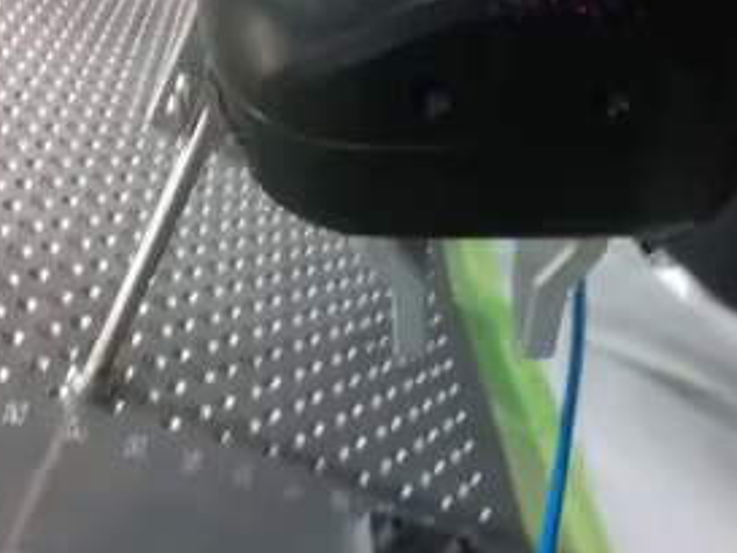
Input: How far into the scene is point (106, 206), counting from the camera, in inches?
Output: It's roughly 15.6 inches from the lens.
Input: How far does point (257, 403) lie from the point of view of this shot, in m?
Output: That's 0.337 metres.
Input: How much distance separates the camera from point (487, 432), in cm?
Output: Point (487, 432) sits about 40.1 centimetres away.
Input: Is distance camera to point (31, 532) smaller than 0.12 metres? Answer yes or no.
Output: No
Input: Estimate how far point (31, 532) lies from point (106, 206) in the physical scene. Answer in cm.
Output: Close to 18.7 centimetres.
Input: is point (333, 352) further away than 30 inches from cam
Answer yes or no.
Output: No
